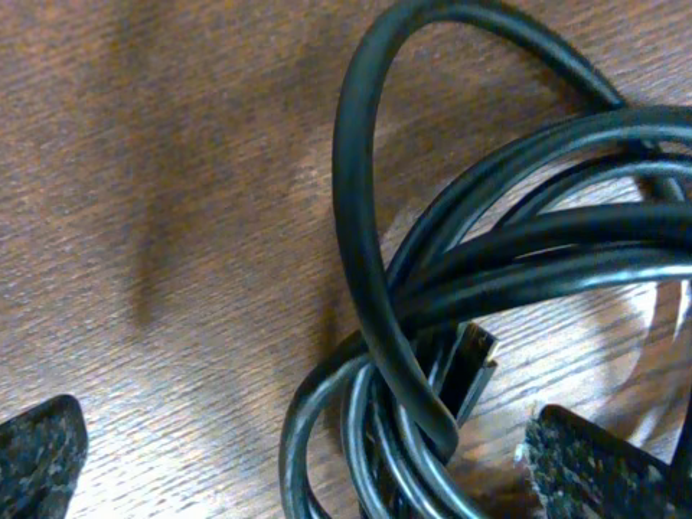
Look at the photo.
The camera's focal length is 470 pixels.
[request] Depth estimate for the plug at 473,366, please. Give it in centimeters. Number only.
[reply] 10.9
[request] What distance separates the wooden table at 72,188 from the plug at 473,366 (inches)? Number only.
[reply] 4.0
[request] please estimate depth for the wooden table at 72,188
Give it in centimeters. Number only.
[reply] 10.3
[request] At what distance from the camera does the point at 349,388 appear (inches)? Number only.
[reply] 4.1
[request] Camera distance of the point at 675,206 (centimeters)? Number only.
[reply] 8.3
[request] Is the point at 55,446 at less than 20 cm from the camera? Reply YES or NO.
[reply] YES
